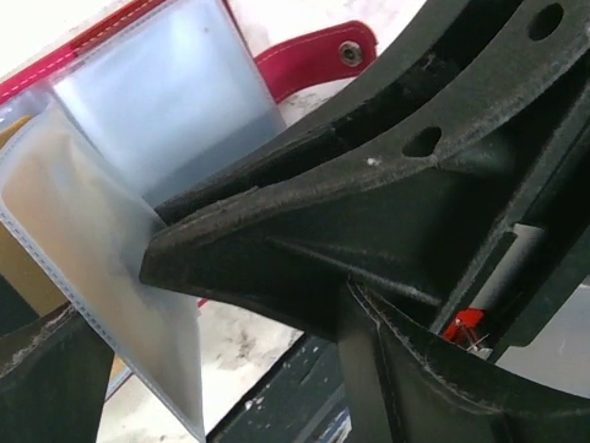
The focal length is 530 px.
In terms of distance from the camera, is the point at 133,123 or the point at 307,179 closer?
the point at 307,179

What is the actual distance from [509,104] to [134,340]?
0.098m

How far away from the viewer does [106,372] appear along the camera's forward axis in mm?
128

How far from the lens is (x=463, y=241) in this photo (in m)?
0.134

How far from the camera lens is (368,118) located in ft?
0.472

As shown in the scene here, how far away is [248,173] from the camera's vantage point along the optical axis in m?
0.149

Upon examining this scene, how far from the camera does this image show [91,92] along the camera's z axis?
16.2 cm

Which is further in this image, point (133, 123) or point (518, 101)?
point (133, 123)

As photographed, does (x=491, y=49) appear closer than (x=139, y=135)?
Yes

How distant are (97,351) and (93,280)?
0.67 inches

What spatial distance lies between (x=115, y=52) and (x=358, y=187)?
0.095 m

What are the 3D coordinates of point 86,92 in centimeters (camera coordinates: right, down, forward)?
(-6.5, -4.0, 16.1)

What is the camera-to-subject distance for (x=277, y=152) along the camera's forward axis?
14.8cm

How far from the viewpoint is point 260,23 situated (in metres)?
0.207

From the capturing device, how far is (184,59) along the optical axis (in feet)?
0.601

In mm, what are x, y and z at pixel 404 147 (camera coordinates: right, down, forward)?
(24, -17, 122)

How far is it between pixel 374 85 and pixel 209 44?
74 millimetres

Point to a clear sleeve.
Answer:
(86, 232)
